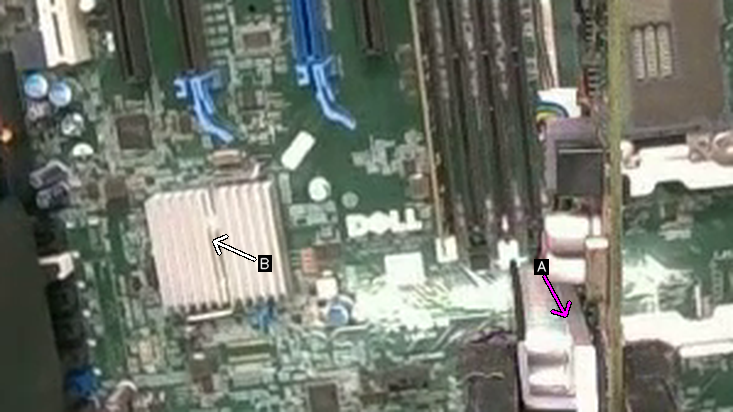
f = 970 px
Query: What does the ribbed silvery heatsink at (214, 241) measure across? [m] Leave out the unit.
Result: 0.046
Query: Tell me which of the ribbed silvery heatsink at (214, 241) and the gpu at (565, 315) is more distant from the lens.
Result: ribbed silvery heatsink
